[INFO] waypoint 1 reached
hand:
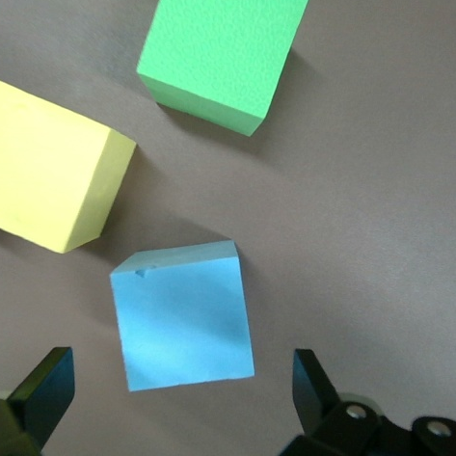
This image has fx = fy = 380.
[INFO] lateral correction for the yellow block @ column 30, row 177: Left.
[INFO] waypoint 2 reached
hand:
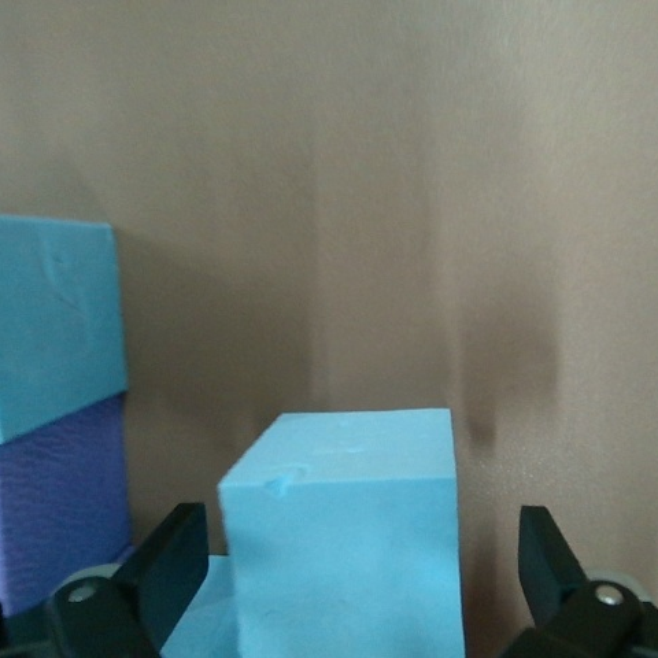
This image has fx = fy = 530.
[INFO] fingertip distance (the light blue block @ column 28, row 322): 4.5in.
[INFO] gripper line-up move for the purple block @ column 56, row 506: 3.6in left, 0.4in up.
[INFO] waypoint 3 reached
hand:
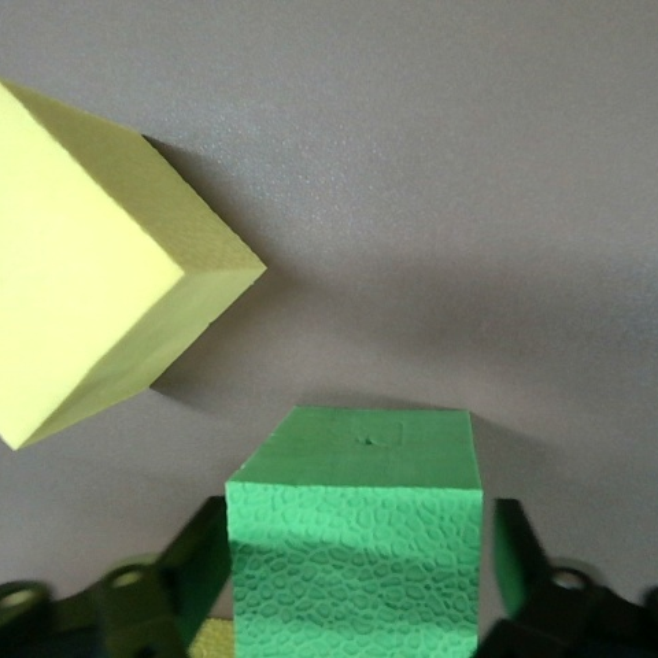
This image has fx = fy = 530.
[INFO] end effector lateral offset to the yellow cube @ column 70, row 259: 2.5in left.
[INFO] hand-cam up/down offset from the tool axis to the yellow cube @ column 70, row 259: 3.3in up.
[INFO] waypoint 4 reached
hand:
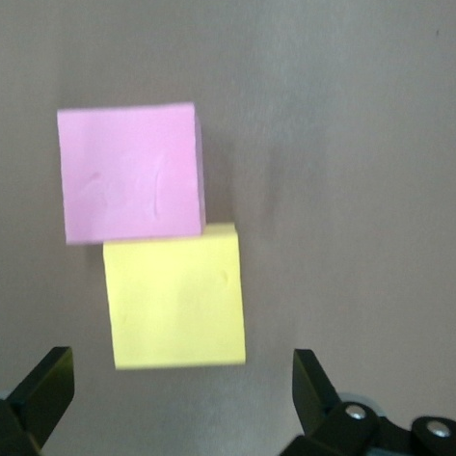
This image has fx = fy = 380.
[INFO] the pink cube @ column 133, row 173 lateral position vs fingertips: 0.9in left.
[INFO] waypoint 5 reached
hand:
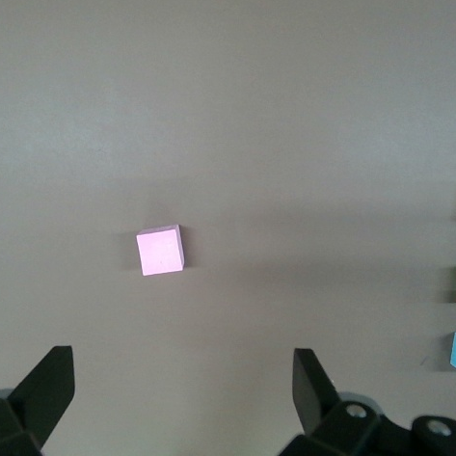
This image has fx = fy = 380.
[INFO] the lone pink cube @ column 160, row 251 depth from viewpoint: 21.7in.
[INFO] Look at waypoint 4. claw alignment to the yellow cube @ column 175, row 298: 0.2in left, 1.1in up.
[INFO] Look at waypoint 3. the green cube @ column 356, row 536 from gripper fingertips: 1.7in.
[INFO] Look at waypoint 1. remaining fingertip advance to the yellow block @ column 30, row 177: 0.4in.
